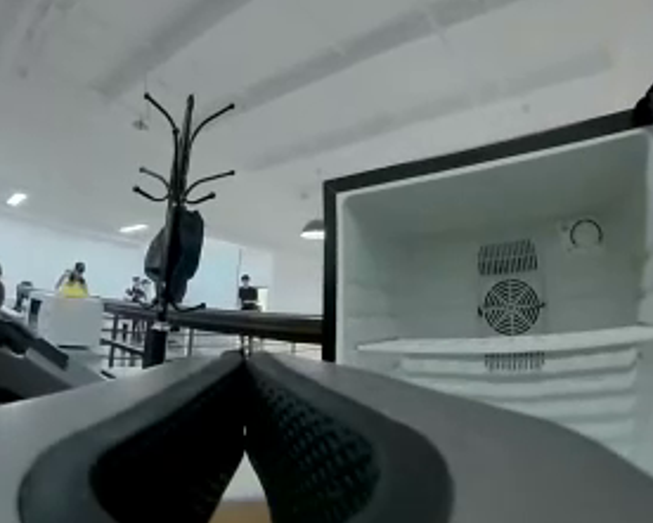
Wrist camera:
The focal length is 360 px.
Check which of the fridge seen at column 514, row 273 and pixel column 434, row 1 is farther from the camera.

pixel column 434, row 1

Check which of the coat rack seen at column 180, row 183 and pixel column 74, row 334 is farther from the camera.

pixel column 74, row 334

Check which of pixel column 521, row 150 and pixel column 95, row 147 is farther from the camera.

pixel column 95, row 147

